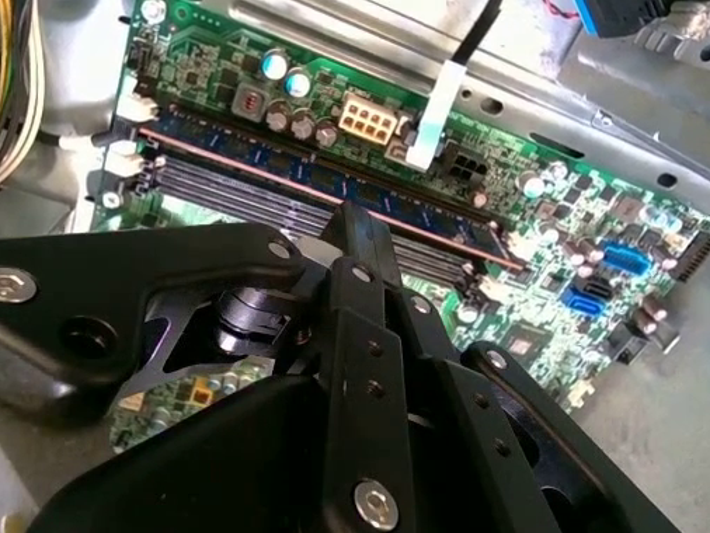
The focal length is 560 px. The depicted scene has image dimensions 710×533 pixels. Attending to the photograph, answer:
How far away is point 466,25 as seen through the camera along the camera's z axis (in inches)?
8.07

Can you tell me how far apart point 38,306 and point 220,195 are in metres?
0.145

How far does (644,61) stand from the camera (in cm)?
16.5

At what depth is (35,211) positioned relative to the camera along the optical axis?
0.208 metres

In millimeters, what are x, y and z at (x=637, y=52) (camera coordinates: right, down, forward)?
(85, -65, 169)

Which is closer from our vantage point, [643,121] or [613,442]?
[643,121]

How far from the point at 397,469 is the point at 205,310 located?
5.1 centimetres

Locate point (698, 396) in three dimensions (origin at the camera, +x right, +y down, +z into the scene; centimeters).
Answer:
(13.9, 5.3, 23.0)

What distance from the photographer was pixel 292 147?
198 mm

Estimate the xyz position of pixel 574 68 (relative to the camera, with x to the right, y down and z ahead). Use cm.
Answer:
(8.0, -7.2, 20.3)

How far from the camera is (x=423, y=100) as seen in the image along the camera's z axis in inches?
7.97

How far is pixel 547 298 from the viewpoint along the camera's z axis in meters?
0.252

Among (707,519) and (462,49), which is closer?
(462,49)

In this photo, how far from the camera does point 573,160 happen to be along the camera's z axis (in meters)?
0.219

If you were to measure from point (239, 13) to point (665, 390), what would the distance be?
23.2 centimetres

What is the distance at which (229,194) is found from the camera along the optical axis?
8.26 inches

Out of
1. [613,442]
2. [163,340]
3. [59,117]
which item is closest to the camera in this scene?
[163,340]

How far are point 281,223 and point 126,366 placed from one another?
0.152m

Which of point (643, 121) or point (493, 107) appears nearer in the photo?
point (643, 121)

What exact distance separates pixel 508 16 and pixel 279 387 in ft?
0.579

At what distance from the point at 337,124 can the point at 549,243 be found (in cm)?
10.4

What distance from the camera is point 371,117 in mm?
191

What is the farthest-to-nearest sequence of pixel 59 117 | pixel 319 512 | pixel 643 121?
pixel 59 117, pixel 643 121, pixel 319 512
